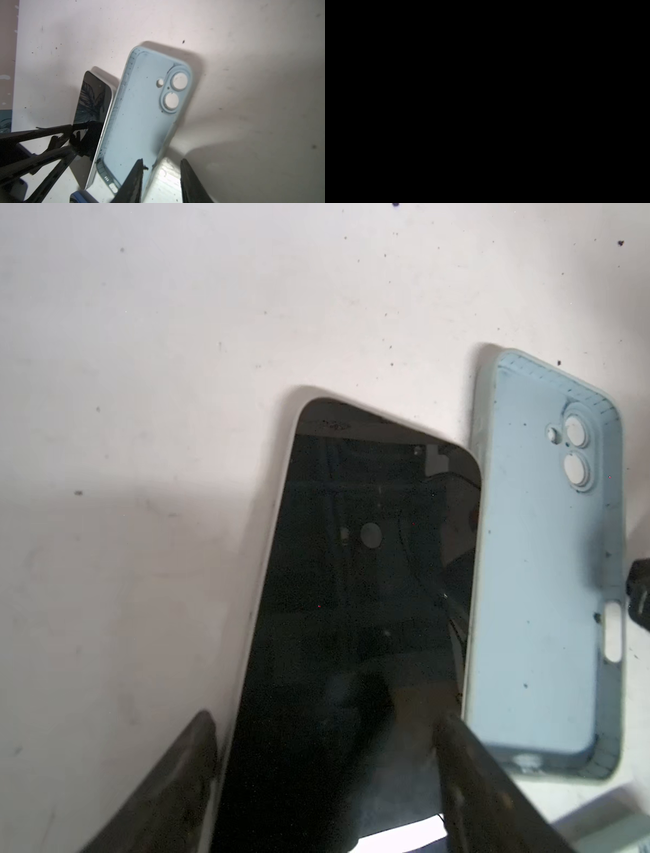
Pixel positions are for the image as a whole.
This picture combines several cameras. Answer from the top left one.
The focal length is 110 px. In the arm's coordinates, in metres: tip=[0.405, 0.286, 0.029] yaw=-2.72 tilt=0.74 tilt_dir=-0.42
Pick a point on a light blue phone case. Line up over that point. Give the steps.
Light blue phone case: at (140, 114)
Where the gripper would land: (168, 158)
Offset right in the image ≈ -0.032 m
Offset up in the image ≈ 0.037 m
Image right, in the arm's axes = (cos(yaw), sin(yaw)) = (cos(-2.72), sin(-2.72)) = (-0.912, -0.409)
Image up, in the arm's axes = (-sin(yaw), cos(yaw)) = (0.409, -0.912)
Move = offset right * image right + offset up * image up = -0.032 * (-0.912, -0.409) + 0.037 * (0.409, -0.912) = (0.044, -0.021) m
New position = tip + move = (0.405, 0.286) + (0.044, -0.021) = (0.449, 0.265) m
Length of the move = sqrt(0.044^2 + (-0.021)^2) = 0.049 m
Lined up to begin with (within 0.02 m)? 0.049 >= 0.02, so no
